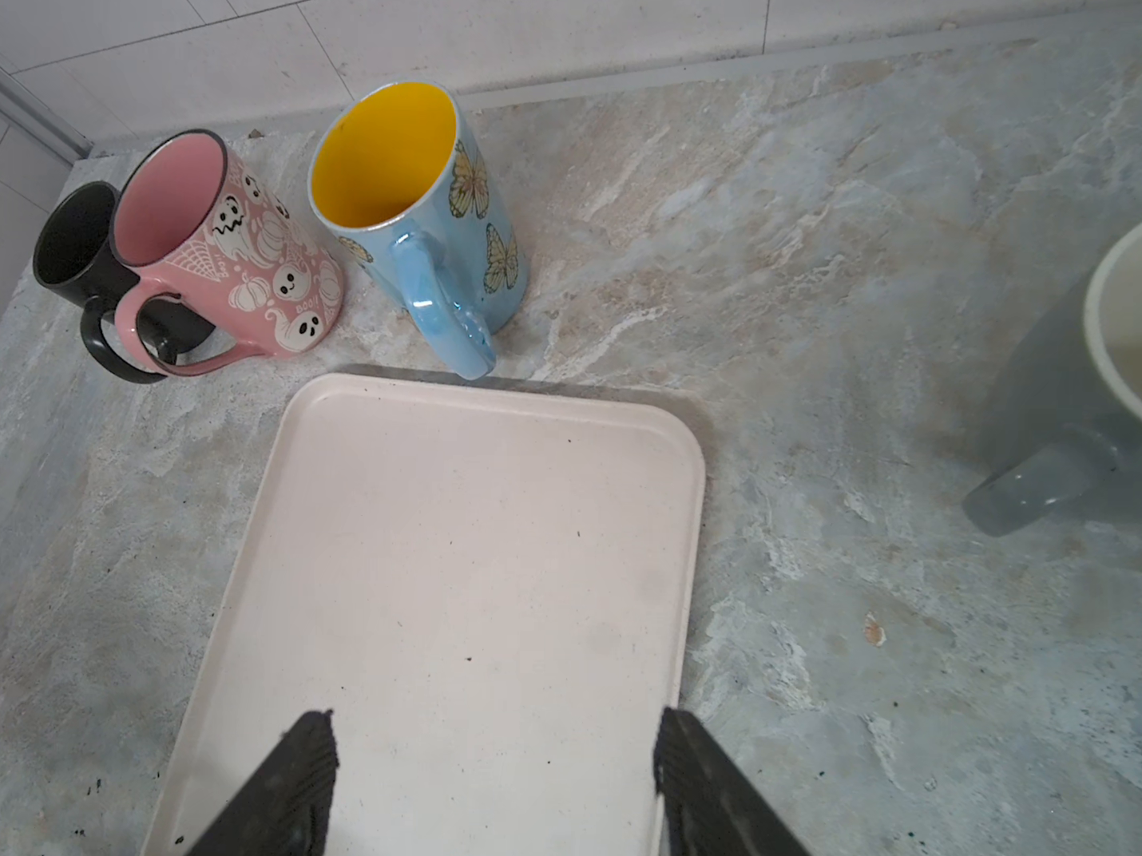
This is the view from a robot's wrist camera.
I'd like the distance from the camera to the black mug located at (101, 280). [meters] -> That's 0.361 m.
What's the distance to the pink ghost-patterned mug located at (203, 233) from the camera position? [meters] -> 0.290 m or so.
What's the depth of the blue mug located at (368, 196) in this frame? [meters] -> Somewhere near 0.298 m.
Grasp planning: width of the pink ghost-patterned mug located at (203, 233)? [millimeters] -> Best guess: 118 mm.
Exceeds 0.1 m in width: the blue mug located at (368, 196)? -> no
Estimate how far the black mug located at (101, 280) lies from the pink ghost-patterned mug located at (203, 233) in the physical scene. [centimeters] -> Straight line: 12.8 cm.
